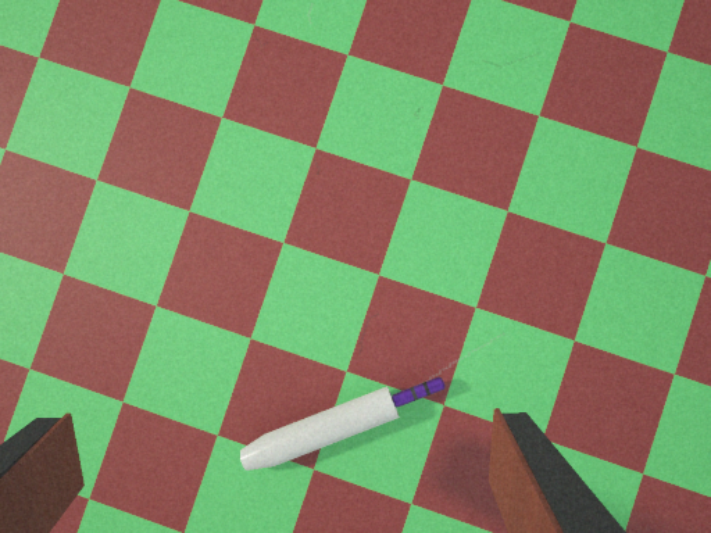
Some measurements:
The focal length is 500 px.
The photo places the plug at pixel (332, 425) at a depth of 5 inches.
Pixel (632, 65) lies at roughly 5 inches from the camera.
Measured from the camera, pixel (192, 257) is 5 inches away.
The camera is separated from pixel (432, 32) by 5 inches.
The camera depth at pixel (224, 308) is 5 inches.
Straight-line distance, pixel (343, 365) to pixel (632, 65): 4 inches.
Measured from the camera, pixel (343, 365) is 5 inches away.
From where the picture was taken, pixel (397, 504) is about 5 inches away.
